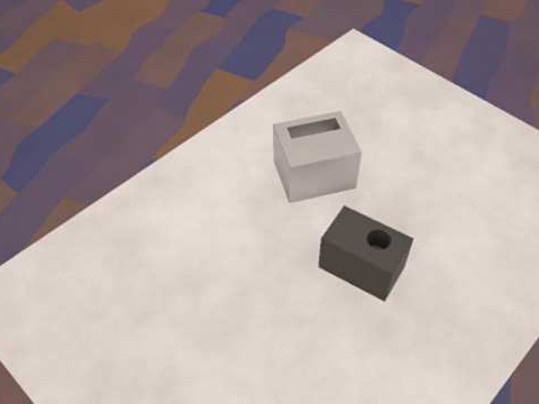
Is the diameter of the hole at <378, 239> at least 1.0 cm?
yes
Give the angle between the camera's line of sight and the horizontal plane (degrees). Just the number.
52
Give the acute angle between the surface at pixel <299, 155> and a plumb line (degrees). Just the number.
90
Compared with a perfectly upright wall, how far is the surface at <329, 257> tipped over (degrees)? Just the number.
0
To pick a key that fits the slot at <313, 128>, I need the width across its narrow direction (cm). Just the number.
1.6
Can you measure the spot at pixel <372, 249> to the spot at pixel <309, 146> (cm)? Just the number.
12.1
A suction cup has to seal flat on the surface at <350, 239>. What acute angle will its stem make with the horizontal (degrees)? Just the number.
90
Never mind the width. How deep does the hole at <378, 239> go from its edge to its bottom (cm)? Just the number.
2.5
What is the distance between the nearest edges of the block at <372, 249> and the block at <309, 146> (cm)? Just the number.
4.9
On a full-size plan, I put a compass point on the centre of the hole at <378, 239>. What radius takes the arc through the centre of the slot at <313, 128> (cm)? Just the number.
13.4
